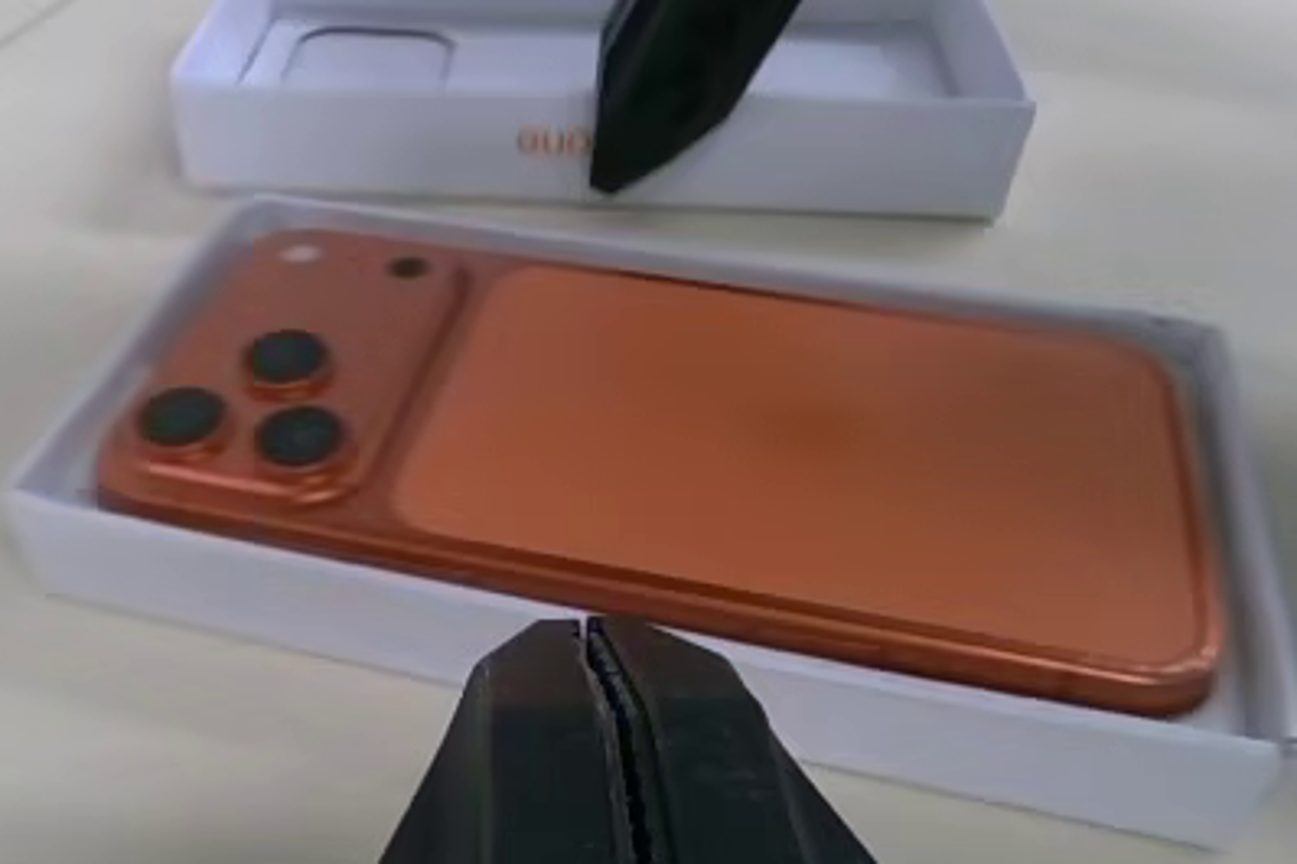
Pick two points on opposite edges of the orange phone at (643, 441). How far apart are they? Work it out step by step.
Real size ≈ 15.5 cm
Opposite edges: (162, 359), (1209, 539)
Apparent size = √((1209 − 162)² + (539 − 359)²) = 1062 px
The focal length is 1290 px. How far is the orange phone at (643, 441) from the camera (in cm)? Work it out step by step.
Depth = focal length × real size ÷ apparent size = 1290 × 15.5 ÷ 1062 = 18.8 cm
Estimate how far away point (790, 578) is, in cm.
17.0
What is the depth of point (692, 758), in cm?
7.2
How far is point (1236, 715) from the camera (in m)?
0.17
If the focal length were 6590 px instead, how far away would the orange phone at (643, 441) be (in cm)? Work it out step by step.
Depth = focal length × real size ÷ apparent size = 6590 × 15.5 ÷ 1062 = 96.2 cm
